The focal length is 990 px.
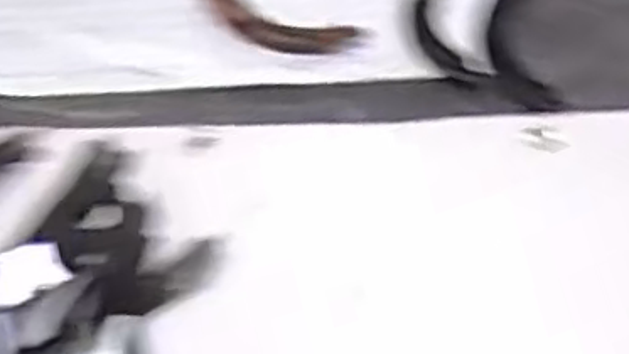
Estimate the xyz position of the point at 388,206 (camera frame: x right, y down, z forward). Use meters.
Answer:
(0.033, 0.013, 0.441)

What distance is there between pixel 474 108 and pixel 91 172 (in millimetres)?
181

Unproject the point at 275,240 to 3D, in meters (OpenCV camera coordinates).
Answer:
(-0.016, 0.027, 0.428)

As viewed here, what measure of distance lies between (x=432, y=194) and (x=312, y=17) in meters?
0.138

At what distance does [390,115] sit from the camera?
0.485 metres

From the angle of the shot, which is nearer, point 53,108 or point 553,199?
point 553,199

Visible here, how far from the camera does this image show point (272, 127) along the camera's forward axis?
488 mm

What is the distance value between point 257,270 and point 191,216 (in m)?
0.039

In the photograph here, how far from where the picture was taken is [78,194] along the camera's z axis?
45.4 cm

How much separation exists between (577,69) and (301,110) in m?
0.139

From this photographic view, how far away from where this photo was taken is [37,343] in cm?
39.6

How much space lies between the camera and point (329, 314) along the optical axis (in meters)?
0.406

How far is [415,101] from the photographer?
1.600ft

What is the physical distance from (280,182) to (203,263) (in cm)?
5.7

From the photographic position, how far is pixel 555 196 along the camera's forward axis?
43.2cm

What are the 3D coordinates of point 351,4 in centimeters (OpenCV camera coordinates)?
(2.0, -9.2, 53.5)

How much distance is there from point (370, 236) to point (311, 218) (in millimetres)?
28

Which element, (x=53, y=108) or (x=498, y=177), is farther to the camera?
(x=53, y=108)

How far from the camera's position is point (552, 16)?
51.7 cm

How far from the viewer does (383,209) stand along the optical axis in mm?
440
